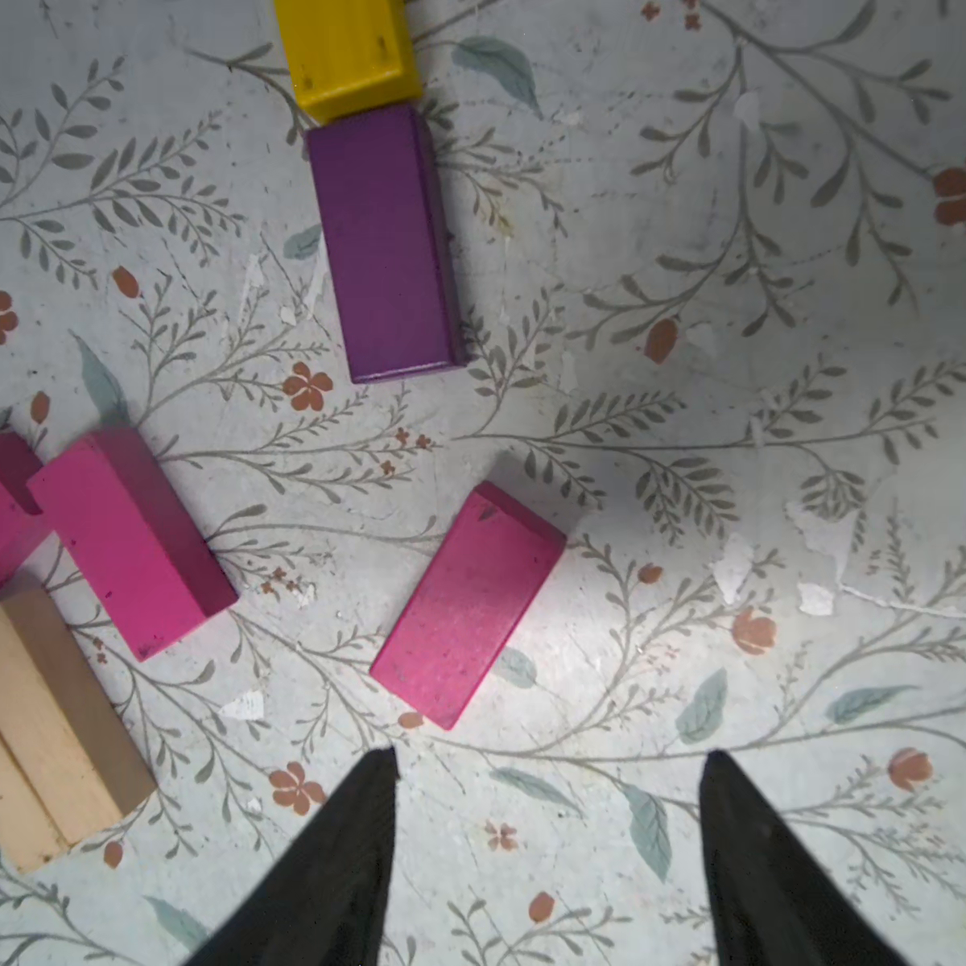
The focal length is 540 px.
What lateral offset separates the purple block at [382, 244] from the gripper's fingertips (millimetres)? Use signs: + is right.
-44
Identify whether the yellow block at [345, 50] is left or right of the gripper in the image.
left
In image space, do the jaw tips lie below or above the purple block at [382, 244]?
below
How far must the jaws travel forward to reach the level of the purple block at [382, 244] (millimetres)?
84
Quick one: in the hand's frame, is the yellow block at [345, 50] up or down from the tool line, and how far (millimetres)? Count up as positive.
115
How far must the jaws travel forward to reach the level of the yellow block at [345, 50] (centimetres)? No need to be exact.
10
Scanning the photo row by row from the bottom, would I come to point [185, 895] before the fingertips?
yes
